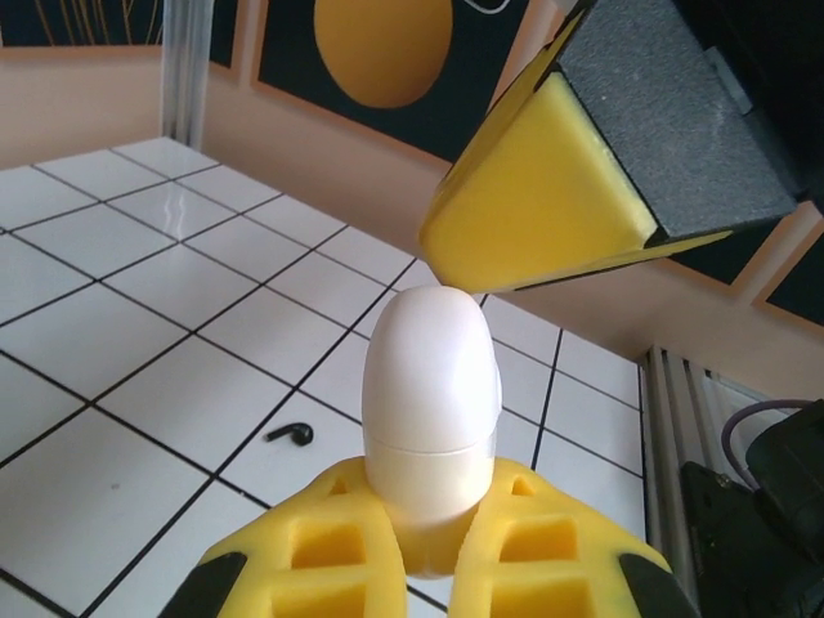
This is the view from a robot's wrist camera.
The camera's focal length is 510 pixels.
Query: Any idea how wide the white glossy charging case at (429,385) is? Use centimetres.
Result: 1.9 cm, roughly.
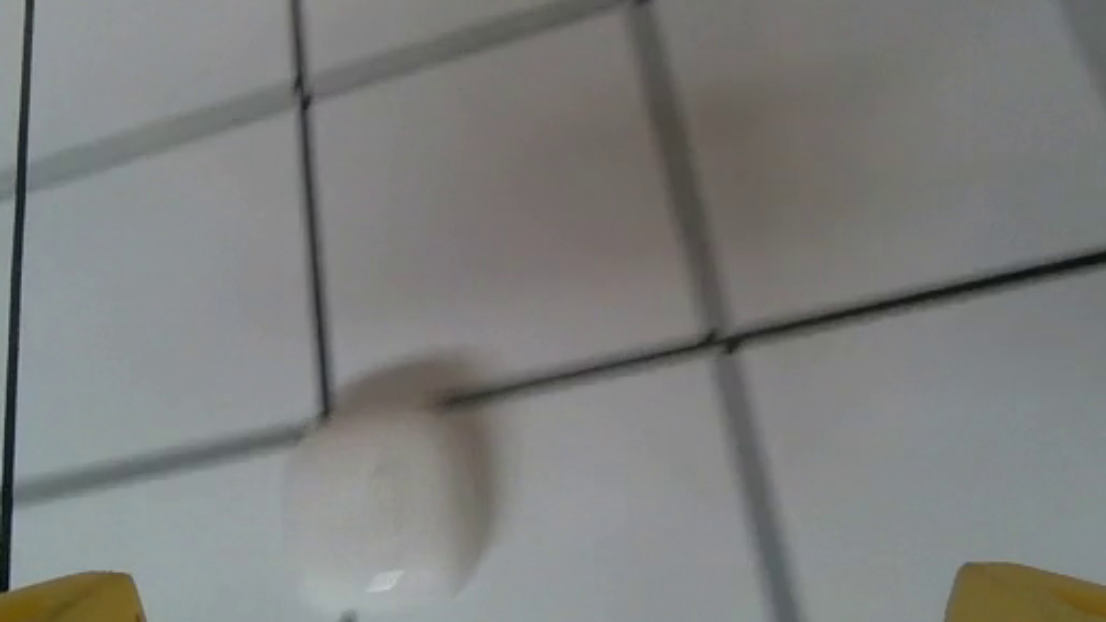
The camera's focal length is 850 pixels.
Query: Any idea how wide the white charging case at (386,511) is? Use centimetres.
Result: 4.5 cm, roughly.
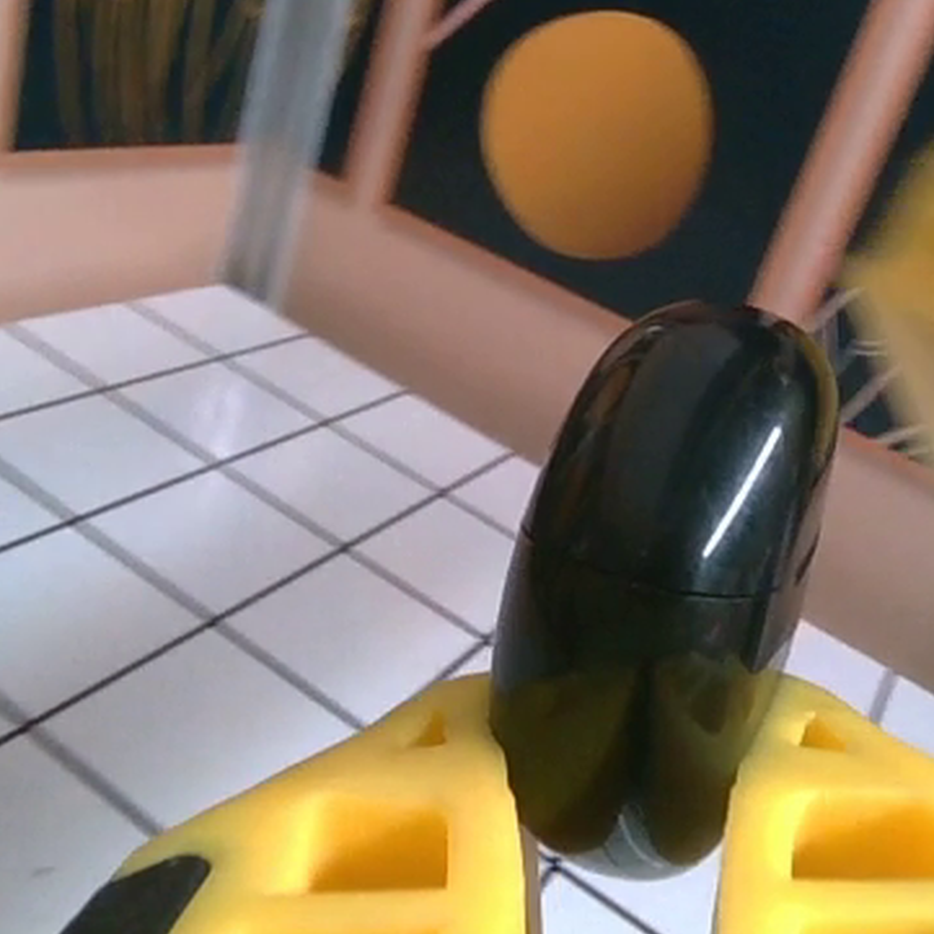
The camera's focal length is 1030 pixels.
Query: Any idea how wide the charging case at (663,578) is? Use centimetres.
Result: 2.2 cm, roughly.
